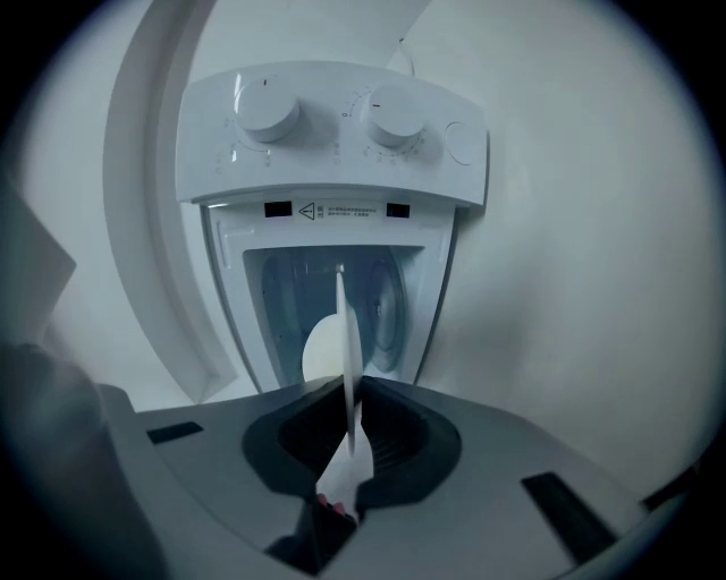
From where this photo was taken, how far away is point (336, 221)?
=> 132 millimetres
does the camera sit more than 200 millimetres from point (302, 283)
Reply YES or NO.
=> YES
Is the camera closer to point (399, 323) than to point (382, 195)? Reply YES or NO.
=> NO
